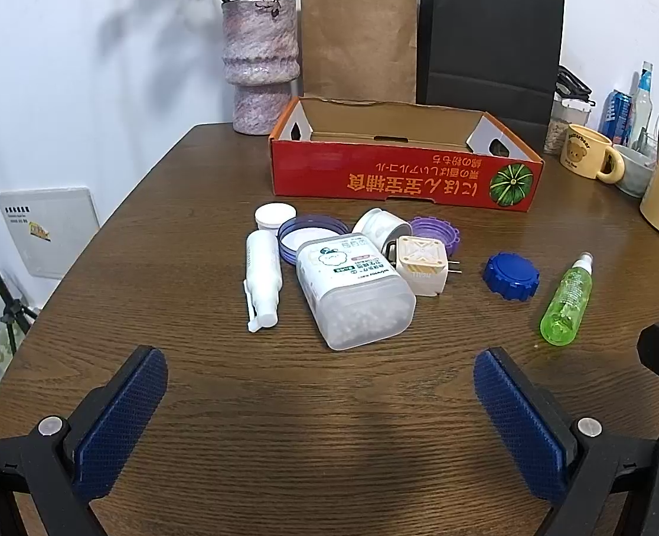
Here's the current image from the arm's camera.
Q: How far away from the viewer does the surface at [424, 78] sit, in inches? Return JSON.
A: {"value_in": 21.1}
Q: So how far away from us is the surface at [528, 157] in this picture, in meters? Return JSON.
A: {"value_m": 0.399}
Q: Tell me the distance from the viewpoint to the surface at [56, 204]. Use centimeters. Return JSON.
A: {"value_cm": 77.7}
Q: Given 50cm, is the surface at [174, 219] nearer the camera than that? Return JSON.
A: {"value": true}
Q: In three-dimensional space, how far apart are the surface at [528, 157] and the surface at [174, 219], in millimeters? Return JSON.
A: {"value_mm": 437}
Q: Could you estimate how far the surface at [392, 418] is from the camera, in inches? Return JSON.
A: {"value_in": 8.2}
